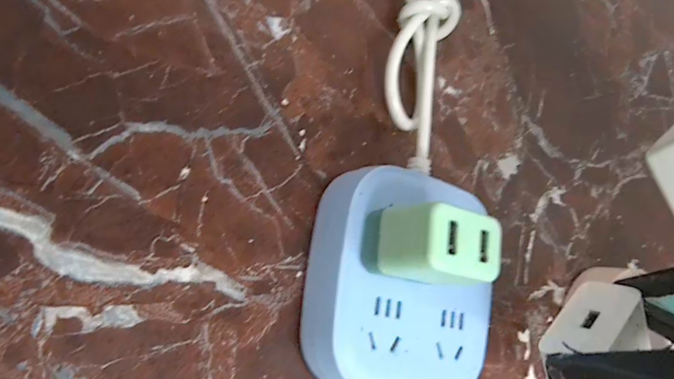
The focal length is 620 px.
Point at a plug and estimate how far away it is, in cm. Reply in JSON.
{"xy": [438, 242], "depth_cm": 23.9}
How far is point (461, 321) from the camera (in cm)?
30.9
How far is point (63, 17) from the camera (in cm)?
23.1
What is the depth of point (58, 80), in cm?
22.9
